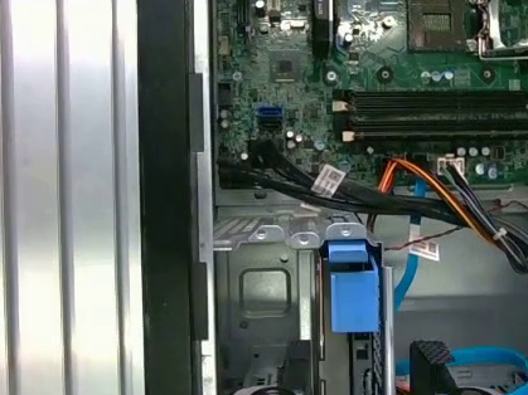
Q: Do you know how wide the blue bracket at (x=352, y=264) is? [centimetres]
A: 2.1
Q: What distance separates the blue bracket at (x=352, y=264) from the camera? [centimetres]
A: 21.9
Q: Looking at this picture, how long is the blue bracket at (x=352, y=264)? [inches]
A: 1.6
